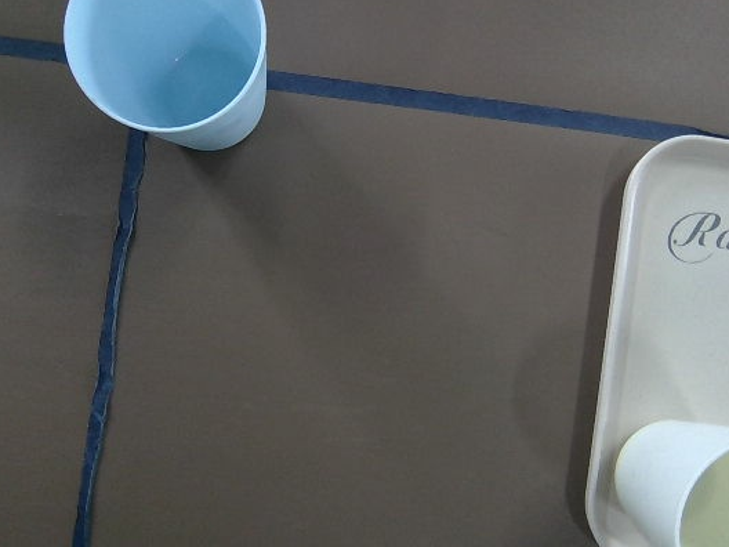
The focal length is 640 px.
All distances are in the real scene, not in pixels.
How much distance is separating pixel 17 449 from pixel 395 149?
241 millimetres

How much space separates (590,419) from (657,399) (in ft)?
0.119

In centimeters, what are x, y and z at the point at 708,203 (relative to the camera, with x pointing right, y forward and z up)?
(17.8, 33.3, 3.6)

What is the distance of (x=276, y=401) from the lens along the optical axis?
32.2cm

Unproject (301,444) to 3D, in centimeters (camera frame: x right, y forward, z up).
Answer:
(-3.1, 32.2, -8.5)

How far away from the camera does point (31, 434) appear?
12.47 inches

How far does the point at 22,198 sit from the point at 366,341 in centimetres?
18.7

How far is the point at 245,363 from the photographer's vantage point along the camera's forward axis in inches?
12.68

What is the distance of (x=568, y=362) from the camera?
0.328m

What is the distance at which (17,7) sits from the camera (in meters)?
0.324

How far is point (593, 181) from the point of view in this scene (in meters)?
0.332

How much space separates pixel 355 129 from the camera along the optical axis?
32.8 centimetres

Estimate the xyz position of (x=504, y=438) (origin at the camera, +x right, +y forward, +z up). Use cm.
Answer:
(7.1, 32.6, -8.4)

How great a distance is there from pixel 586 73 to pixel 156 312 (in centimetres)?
25.2

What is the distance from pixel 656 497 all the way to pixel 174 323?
23.5 centimetres

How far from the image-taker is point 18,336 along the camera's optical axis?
31.8 cm

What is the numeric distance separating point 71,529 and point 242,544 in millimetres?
85

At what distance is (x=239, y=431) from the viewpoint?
1.052ft
